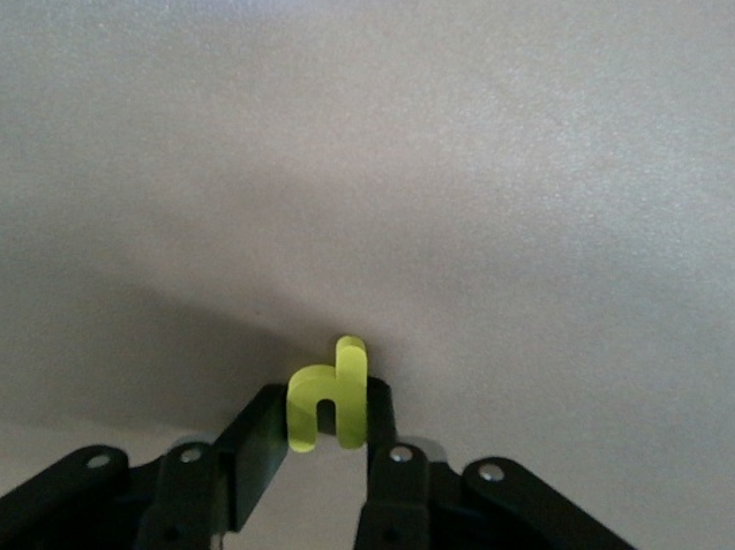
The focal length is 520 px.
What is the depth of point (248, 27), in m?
0.128
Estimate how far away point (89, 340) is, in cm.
14.6
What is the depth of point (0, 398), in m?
0.149
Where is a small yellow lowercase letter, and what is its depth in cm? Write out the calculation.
Location: (329, 394)
Edge pixels: (286, 394), (366, 394)
Size in the image = 366 − 286 = 80 px
Physical size ≈ 2.2 cm
Distance = focal length × physical size / size in the image = 520 × 2.2 / 80 = 14.3 cm
